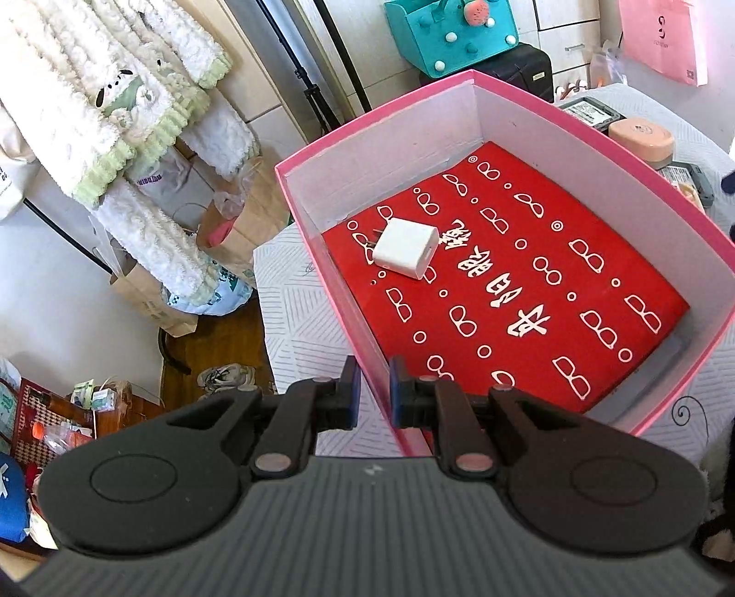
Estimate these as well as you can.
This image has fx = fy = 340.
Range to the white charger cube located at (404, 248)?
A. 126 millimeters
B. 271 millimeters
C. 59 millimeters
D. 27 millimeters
B
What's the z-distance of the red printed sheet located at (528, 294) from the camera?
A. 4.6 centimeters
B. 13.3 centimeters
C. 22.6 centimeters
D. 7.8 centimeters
C
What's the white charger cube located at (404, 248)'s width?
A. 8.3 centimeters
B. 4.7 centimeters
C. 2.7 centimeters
B
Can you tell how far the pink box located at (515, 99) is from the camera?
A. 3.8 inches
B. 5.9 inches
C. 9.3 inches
C
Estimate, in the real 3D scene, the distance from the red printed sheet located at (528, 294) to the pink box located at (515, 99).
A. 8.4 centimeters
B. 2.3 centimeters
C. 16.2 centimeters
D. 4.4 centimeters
C
